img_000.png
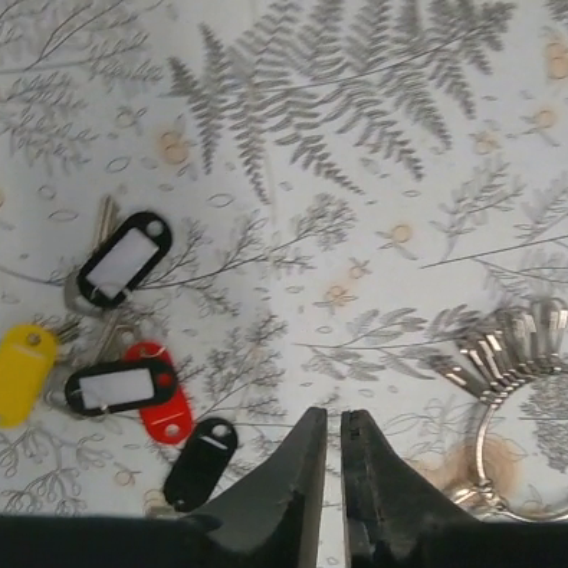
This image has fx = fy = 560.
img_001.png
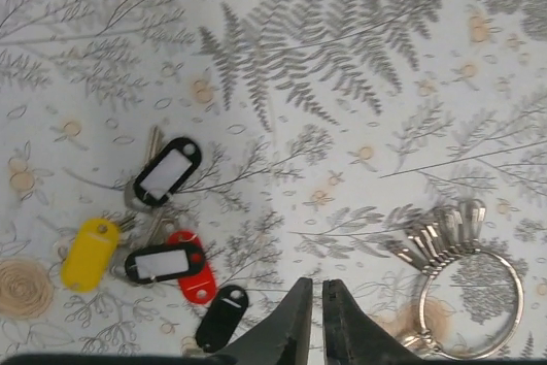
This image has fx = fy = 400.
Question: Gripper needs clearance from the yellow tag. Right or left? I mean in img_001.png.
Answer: right

